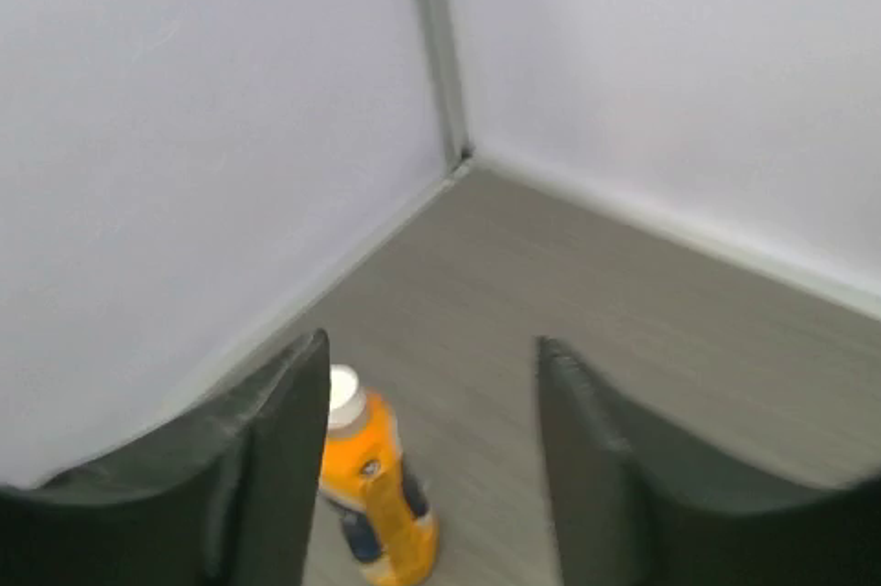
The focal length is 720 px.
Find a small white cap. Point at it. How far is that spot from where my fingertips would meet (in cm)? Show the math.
Where the fingertips would meet: at (428, 355), depth ≈ 14.9 cm
Small white cap: at (348, 398), depth ≈ 40.0 cm
Ahead = object depth - fingertip depth = 40.0 - 14.9 = 25.1 cm
Right of the fingertips ≈ -4.9 cm
Down from the fingertips ≈ 5.4 cm
Distance = sqrt(ahead^2 + right^2 + down^2) = sqrt(25.1^2 + (-4.9)^2 + 5.4^2) = 26.1 cm
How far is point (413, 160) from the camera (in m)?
0.917
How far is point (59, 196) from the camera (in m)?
0.596
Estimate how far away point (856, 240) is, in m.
0.650
